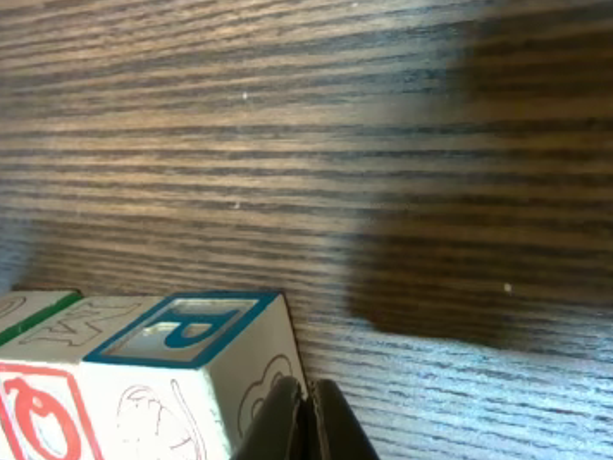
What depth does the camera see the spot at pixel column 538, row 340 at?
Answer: Somewhere near 0.097 m.
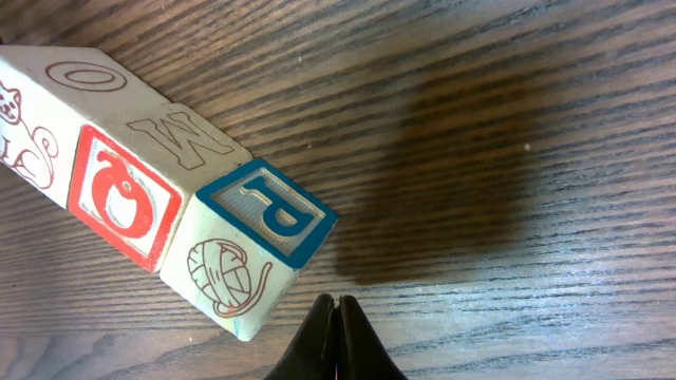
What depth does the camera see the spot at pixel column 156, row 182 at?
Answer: Somewhere near 0.077 m.
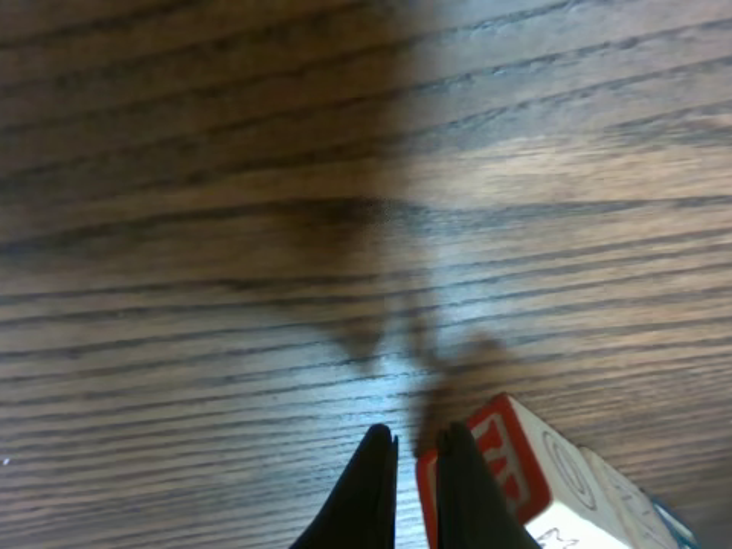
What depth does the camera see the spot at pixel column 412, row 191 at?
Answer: Somewhere near 0.087 m.
